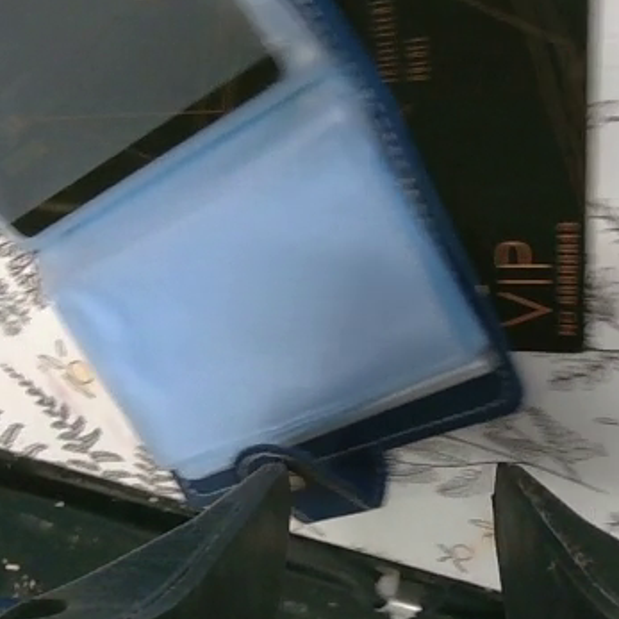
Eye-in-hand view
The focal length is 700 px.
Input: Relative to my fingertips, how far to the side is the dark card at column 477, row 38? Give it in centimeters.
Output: 1.6 cm right
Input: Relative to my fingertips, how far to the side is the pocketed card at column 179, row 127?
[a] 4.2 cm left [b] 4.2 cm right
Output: [a]
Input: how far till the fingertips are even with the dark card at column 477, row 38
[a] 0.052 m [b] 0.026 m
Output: [a]
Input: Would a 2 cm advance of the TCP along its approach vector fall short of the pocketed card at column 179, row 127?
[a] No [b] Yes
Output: [b]
